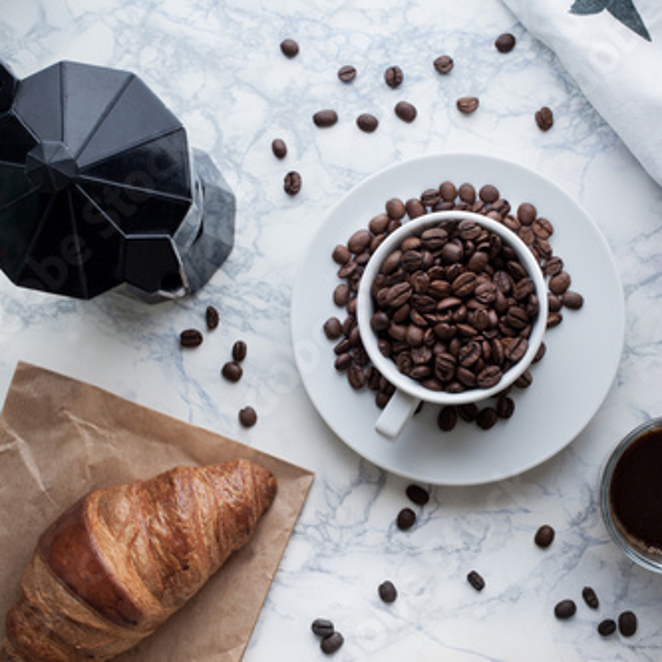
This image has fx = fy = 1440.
**In the real world, how wide is the white coffee cup at <388, 366> in centimetres?**
7.7 centimeters

**Please check if the white saucer's width goes beyond 30 centimeters. Write 1 for yes and 0 for no.**
0

